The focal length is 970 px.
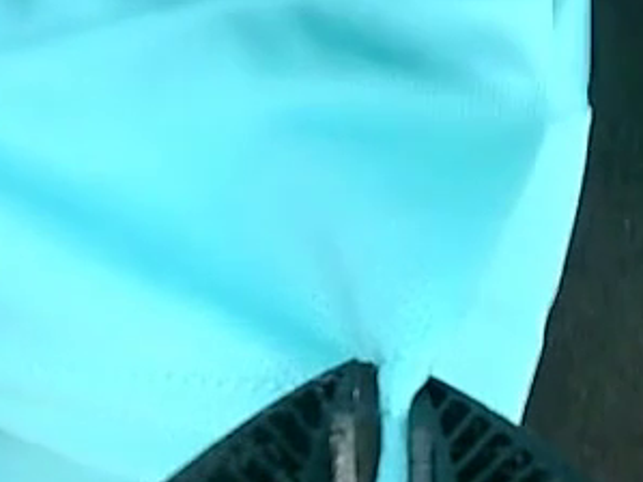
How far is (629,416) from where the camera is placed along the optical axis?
7.60 inches

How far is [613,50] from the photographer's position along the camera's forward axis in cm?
17.6

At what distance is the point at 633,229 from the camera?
0.183 metres

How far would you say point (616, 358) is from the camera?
19.0cm

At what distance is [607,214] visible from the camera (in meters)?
0.183

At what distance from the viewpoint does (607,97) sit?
0.178 m

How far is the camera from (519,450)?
111mm
